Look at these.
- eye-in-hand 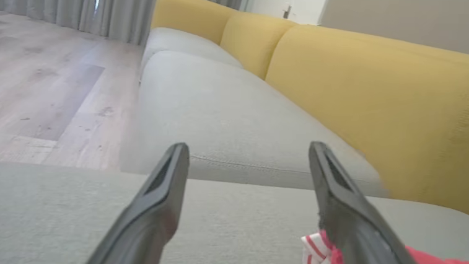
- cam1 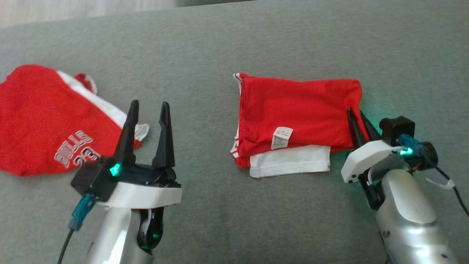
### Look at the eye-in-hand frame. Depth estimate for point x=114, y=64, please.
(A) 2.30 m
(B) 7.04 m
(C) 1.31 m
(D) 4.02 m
A

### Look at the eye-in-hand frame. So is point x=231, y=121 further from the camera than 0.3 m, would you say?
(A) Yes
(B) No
A

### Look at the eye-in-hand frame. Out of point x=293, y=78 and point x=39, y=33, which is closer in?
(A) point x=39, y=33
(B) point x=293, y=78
B

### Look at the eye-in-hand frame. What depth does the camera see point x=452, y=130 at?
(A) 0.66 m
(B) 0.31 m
A

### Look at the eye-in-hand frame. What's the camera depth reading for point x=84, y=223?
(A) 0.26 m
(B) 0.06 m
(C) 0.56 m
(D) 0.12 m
A

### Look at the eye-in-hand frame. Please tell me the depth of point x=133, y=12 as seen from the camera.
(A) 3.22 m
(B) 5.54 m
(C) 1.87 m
A

